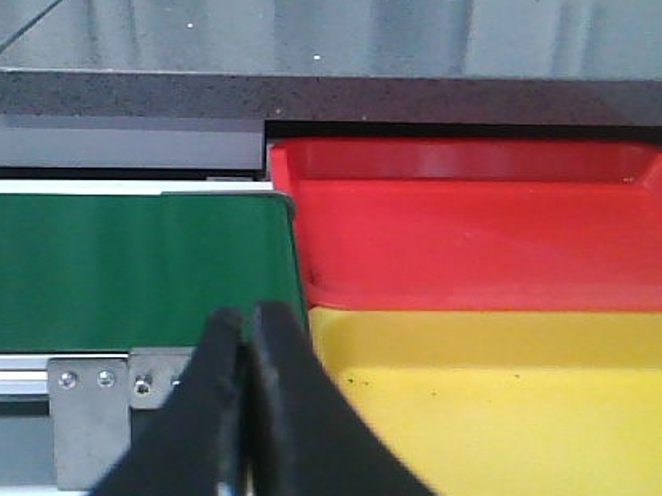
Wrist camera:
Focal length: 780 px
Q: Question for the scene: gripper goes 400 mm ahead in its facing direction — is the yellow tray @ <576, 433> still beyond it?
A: no
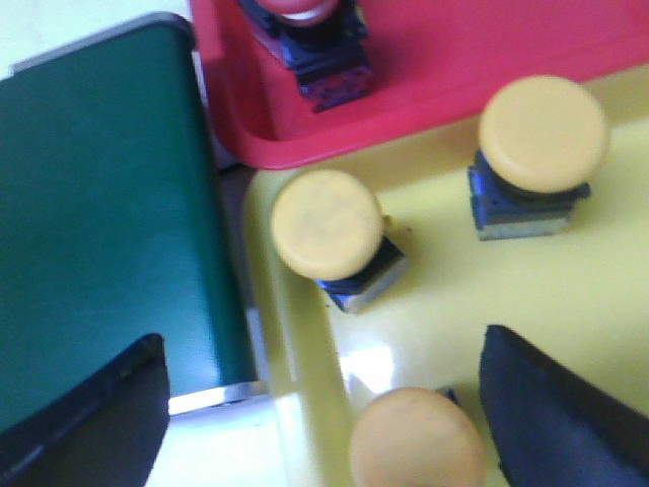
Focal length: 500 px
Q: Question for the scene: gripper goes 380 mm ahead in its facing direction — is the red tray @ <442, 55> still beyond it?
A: no
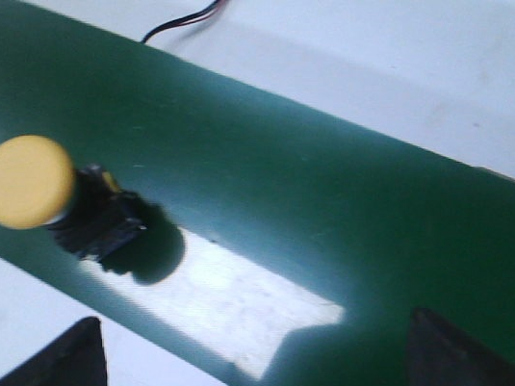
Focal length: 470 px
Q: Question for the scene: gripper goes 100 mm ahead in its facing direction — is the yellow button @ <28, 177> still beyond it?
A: no
